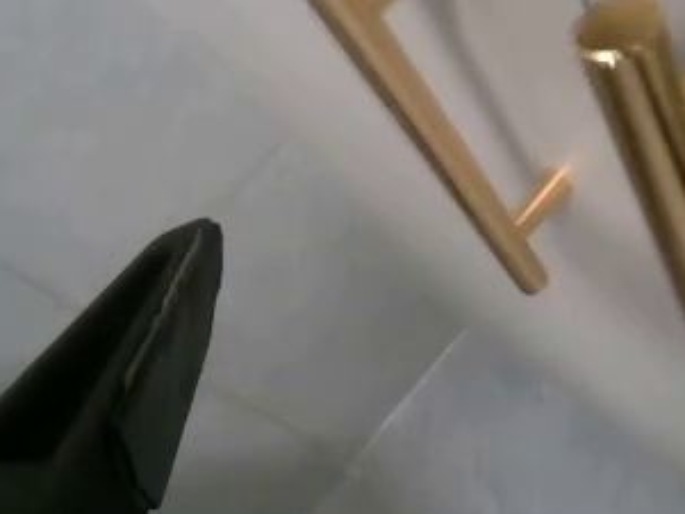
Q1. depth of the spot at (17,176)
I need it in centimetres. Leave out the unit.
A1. 54.3

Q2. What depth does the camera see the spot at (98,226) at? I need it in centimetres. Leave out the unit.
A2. 59.4

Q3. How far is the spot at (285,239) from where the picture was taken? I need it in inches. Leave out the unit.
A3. 27.2

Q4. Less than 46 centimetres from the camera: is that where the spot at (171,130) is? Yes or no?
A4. No

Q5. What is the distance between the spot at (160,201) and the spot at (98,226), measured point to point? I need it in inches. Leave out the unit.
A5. 1.9

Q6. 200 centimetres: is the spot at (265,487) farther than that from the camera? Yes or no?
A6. No

